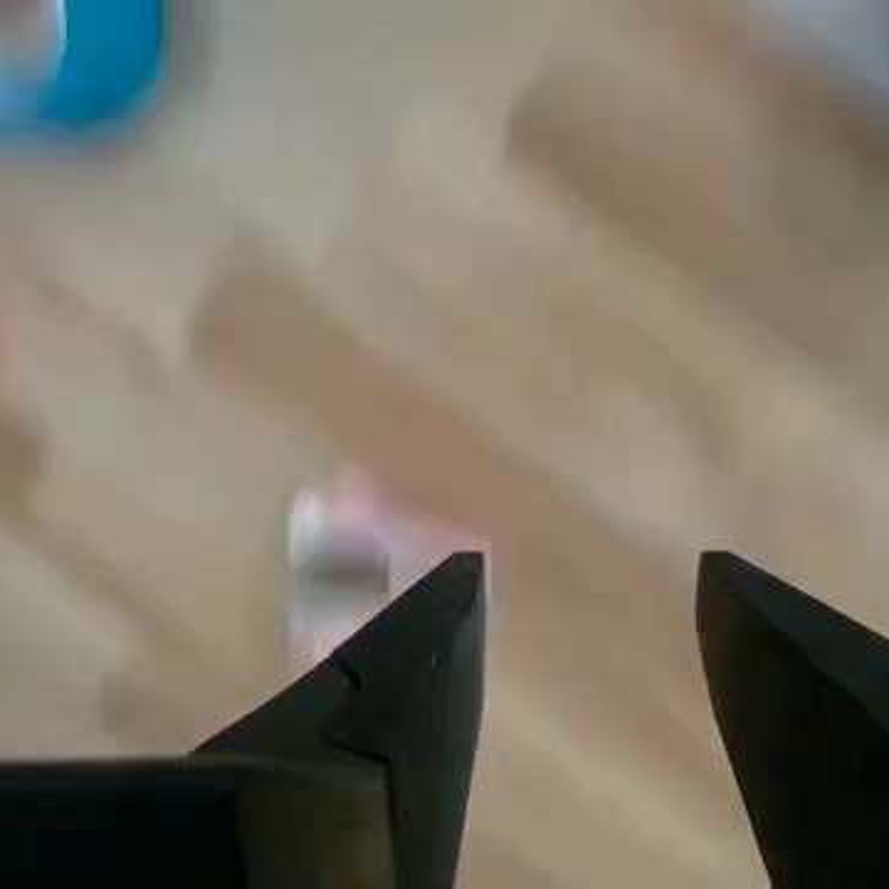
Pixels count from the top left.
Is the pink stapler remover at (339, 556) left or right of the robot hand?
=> Left.
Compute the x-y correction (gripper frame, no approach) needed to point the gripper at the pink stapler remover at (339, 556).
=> Left: 6.3 centimetres, down: 5.2 centimetres.
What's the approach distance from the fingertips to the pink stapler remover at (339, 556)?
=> 10.3 centimetres.
